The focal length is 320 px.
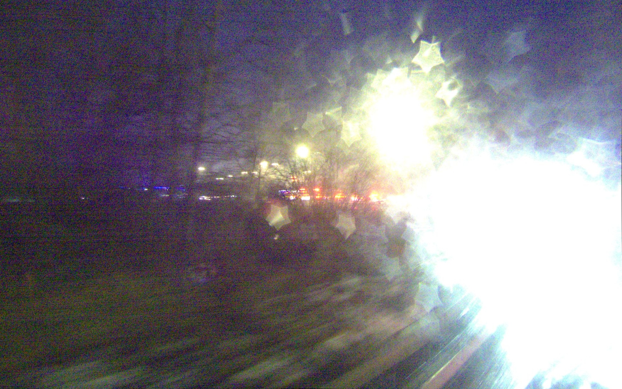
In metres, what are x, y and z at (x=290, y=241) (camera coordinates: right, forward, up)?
(-0.41, 7.83, -1.19)

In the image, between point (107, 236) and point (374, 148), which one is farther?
point (374, 148)

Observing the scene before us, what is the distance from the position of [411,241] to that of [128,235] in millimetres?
5361

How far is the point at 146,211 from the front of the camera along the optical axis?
5.29 meters

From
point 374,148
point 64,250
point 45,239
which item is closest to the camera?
point 45,239

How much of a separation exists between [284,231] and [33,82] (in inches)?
188

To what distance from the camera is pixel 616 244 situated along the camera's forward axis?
8956 millimetres

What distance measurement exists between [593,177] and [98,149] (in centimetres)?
8777

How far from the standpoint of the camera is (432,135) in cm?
770

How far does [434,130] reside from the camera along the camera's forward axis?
25.2 ft

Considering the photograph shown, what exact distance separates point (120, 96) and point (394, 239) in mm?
5401

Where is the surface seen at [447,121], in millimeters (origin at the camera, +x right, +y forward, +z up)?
(3290, 7502, 1554)

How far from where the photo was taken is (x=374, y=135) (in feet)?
40.3

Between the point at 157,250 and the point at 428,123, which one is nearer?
the point at 428,123

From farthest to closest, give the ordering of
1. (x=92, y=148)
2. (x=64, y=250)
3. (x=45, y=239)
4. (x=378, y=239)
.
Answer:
(x=378, y=239)
(x=92, y=148)
(x=64, y=250)
(x=45, y=239)

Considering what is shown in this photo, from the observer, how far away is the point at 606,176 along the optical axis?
2488 inches

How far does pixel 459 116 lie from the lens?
7332 mm

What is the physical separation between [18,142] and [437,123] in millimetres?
7806

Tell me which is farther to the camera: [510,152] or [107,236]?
[510,152]

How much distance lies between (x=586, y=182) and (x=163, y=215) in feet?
294

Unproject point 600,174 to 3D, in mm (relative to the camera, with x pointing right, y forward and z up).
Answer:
(59579, 65179, 3251)

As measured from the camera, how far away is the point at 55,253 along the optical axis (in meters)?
4.54

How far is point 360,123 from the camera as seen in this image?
12.4 meters
